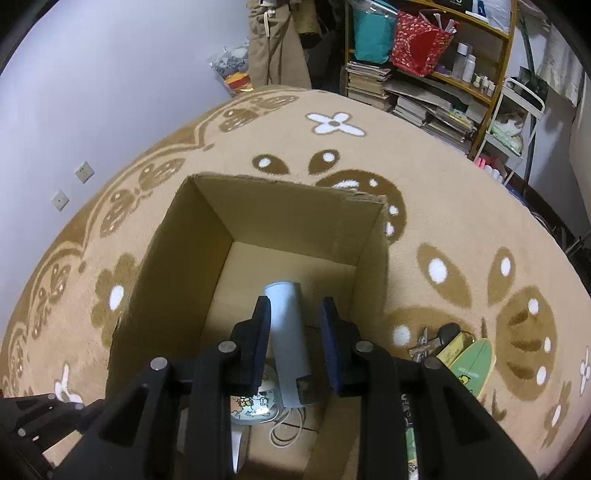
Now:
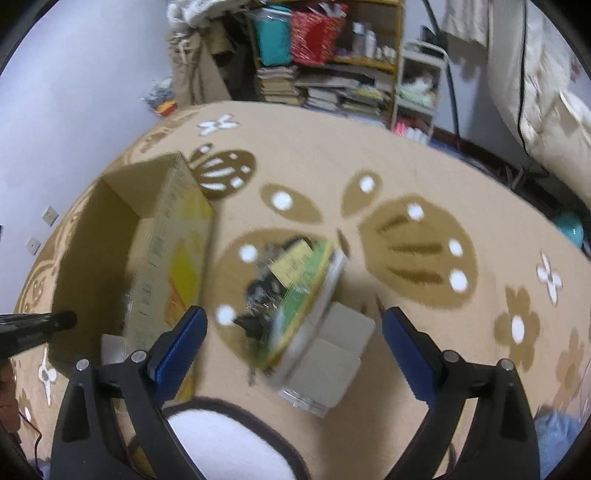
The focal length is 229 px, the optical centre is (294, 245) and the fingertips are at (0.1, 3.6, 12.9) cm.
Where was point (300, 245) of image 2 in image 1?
[457, 336]
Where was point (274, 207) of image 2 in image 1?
[430, 279]
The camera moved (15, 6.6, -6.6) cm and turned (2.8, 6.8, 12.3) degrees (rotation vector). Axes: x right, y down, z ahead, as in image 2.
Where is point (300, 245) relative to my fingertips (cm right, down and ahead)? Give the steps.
Same point in image 1: (457, 336)
Lens distortion: too large to triangulate
Depth ~ 24.7 cm
Right of the camera = (x - centre x) * depth / focal length = (300 - 294) * 24.7 / 229 = 0.6 cm
Down from the camera = (y - centre y) * depth / focal length = (245 - 245) * 24.7 / 229 = 0.0 cm
Offset = (right, down, depth) - fingertips = (0.6, 0.0, 24.7) - (0.1, 3.6, 12.9) = (0.5, -3.6, 11.8) cm
Between the fingers? no
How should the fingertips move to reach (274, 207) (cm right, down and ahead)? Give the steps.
Same point in image 1: (430, 279)
Lens distortion: too large to triangulate
Depth ~ 28.9 cm
Right of the camera = (x - centre x) * depth / focal length = (274 - 294) * 28.9 / 229 = -2.5 cm
Down from the camera = (y - centre y) * depth / focal length = (207 - 245) * 28.9 / 229 = -4.8 cm
Offset = (right, down, depth) - fingertips = (-2.5, -4.8, 28.9) - (0.1, 3.6, 12.9) = (-2.6, -8.4, 16.0) cm
Between the fingers? no
